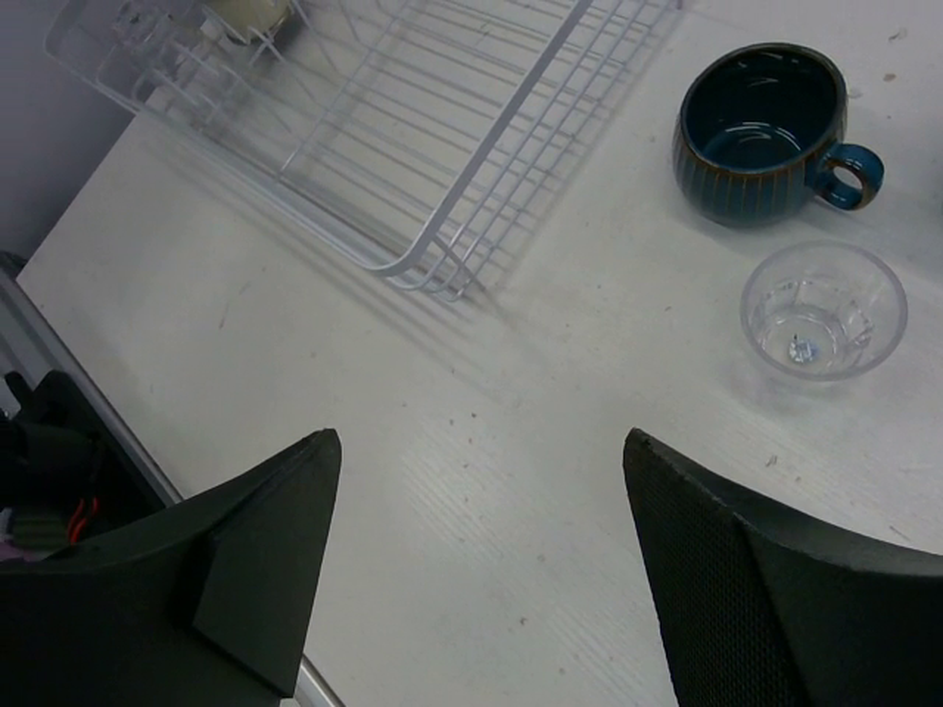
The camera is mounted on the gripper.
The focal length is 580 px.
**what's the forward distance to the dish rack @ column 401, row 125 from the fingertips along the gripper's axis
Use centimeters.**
approximately 33.7 cm

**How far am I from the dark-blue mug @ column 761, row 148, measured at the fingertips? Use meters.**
approximately 0.283 m

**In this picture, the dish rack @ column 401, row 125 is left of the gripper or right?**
left

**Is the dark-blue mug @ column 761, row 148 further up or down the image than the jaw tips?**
up

